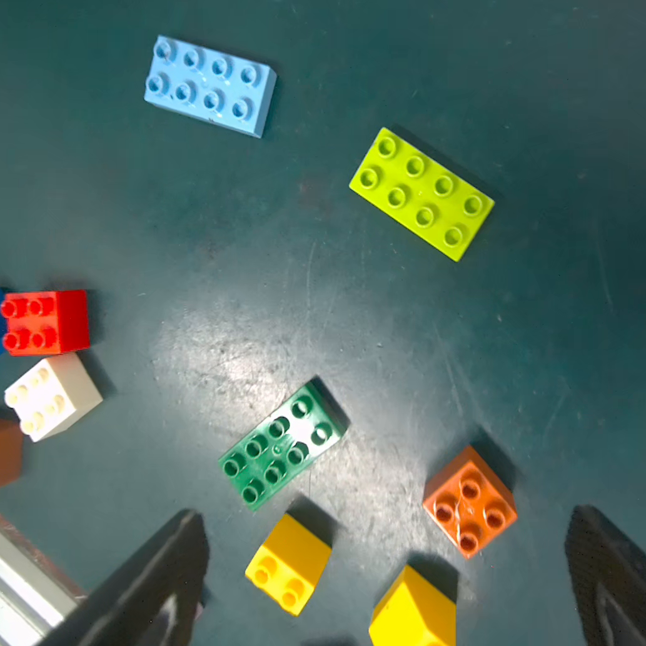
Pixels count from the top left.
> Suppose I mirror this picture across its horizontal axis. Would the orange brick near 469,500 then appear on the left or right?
right
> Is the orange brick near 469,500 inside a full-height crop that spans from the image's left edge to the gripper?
no
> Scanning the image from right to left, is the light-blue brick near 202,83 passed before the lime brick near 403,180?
no
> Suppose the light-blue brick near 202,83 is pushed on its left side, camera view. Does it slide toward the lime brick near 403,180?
yes
